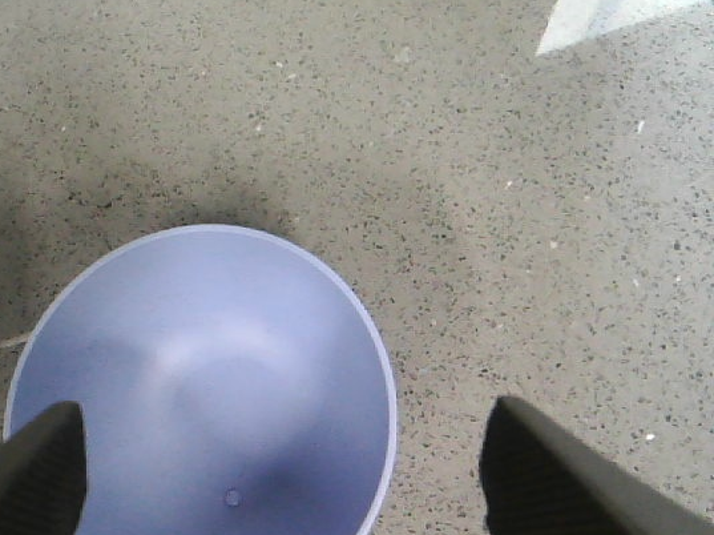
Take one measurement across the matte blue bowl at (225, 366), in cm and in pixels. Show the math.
Physical size ≈ 14.8 cm
Opposite edges: (7, 413), (395, 413)
Size in pixels = 395 − 7 = 388 px
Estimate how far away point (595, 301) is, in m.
0.32
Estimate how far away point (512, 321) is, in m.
0.32
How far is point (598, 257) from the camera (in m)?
0.32
